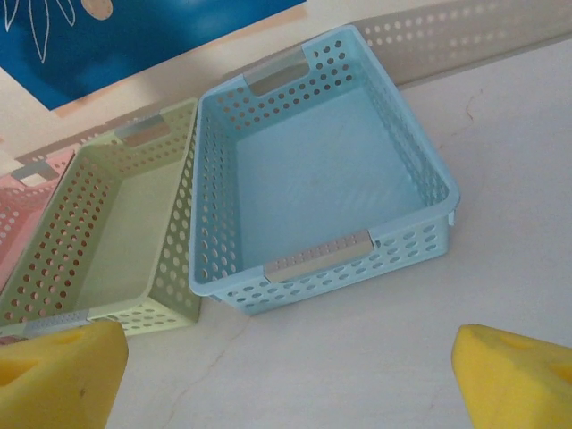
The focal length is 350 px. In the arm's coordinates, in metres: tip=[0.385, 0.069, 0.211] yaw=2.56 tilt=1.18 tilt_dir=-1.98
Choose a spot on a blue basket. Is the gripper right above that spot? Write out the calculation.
Blue basket: at (324, 191)
Going straight down, the gripper lands: below the picture
Offset right in the picture ≈ -0.034 m
Offset up in the picture ≈ 0.227 m
Picture right, in the arm's axes = (cos(yaw), sin(yaw)) = (cos(2.56), sin(2.56)) = (-0.836, 0.549)
Picture up, in the arm's axes = (-sin(yaw), cos(yaw)) = (-0.549, -0.836)
Move = offset right × picture right + offset up × picture up = -0.034 × (-0.836, 0.549) + 0.227 × (-0.549, -0.836) = (-0.096, -0.208) m
Goal = tip + move = (0.385, 0.069) + (-0.096, -0.208) = (0.289, -0.139) m
Length of the move = √((-0.096)² + (-0.208)²) = 0.229 m
Lined up (within 0.02 m)? 0.229 ≥ 0.02, so no
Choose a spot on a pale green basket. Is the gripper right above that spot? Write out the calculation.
Pale green basket: at (105, 255)
Going straight down, the gripper lands: below the picture
Offset right in the picture ≈ -0.340 m
Offset up in the picture ≈ 0.219 m
Picture right, in the arm's axes = (cos(yaw), sin(yaw)) = (cos(2.56), sin(2.56)) = (-0.836, 0.549)
Picture up, in the arm's axes = (-sin(yaw), cos(yaw)) = (-0.549, -0.836)
Move = offset right × picture right + offset up × picture up = -0.340 × (-0.836, 0.549) + 0.219 × (-0.549, -0.836) = (0.164, -0.370) m
Goal = tip + move = (0.385, 0.069) + (0.164, -0.370) = (0.549, -0.301) m
Length of the move = √(0.164² + (-0.370)²) = 0.405 m
Lined up (within 0.02 m)? 0.405 ≥ 0.02, so no
